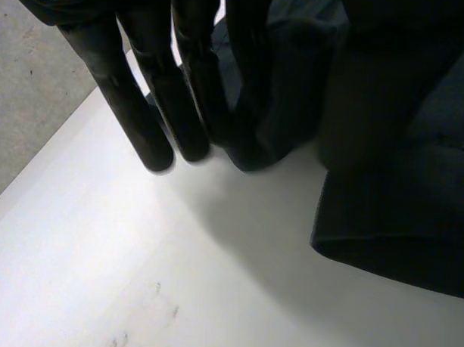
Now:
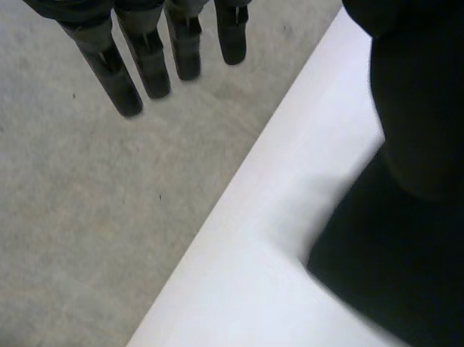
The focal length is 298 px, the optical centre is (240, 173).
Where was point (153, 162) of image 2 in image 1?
[24, 33]
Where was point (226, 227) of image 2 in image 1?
[97, 106]
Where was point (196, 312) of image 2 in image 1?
[60, 164]
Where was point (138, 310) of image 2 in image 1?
[0, 179]
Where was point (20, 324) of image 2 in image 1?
out of view
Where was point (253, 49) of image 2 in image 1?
out of view
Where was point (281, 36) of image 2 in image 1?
out of view
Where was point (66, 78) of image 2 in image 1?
out of view
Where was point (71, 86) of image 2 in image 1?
out of view
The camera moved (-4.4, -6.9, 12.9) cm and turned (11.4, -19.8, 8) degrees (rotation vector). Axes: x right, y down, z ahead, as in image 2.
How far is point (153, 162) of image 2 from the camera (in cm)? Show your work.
Same point in image 1: (24, 33)
Lens distortion: small
Without the rotation = (24, 33) rotated by (-11.4, 19.8, -8) degrees = (151, 134)
Parallax in y = 134 − 162 = -28 px
Pixels from centre = 134 − 173 = -39 px
Depth = (focal length × move down − pixels from centre × move ahead) ÷ parallax = (298 × (-6.9) − (-39) × 12.9) ÷ (-28) = (-2056.2 − (-503.1)) ÷ (-28) = -1553.1 ÷ (-28) = 55.5 cm
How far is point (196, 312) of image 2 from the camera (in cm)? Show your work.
Same point in image 1: (60, 164)
Lens distortion: small
Without the rotation = (60, 164) rotated by (-11.4, 19.8, -8) degrees = (182, 237)
Parallax in y = 237 − 312 = -75 px
Pixels from centre = 237 − 173 = 64 px
Depth = (focal length × move down − pixels from centre × move ahead) ÷ parallax = (298 × (-6.9) − 64 × 12.9) ÷ (-75) = (-2056.2 − 825.6) ÷ (-75) = -2881.8 ÷ (-75) = 38.4 cm
